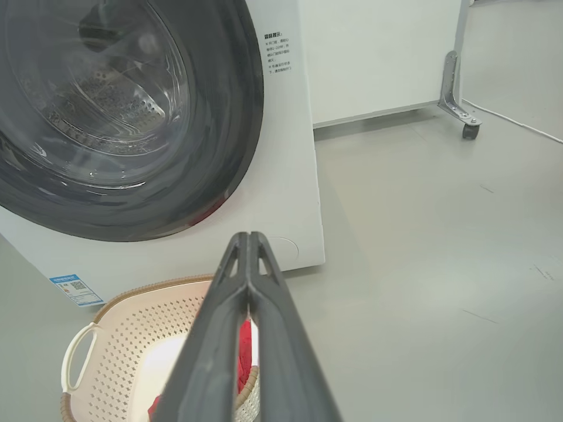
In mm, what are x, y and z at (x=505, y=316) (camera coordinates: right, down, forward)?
(396, 188, 515)

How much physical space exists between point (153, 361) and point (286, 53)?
580 millimetres

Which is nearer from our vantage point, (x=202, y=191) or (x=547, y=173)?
(x=202, y=191)

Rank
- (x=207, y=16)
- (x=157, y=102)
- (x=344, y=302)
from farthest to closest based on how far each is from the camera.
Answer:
(x=344, y=302) → (x=157, y=102) → (x=207, y=16)

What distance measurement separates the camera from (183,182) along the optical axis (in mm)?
454

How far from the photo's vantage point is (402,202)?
0.81 metres

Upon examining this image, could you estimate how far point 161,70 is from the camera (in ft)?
1.34

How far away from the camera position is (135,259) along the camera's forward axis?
565 mm

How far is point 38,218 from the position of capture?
0.45 m

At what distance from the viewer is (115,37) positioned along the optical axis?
1.260 feet

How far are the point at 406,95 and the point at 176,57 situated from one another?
3.032 feet

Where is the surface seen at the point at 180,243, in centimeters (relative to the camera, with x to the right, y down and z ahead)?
(-19.9, 6.4, 55.5)

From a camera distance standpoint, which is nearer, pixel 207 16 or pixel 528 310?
pixel 207 16

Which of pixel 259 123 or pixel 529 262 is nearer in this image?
pixel 259 123

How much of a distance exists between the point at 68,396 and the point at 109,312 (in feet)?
0.49

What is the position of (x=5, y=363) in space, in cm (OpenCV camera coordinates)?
(-64.7, 35.5, 58.3)

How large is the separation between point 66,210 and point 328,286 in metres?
0.52

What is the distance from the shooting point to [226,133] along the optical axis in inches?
16.50

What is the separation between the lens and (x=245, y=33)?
0.35m

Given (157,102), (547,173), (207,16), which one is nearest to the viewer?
(207,16)

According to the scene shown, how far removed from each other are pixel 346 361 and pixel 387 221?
1.287 ft

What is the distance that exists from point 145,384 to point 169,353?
0.219 feet

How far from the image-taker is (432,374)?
45.7 cm
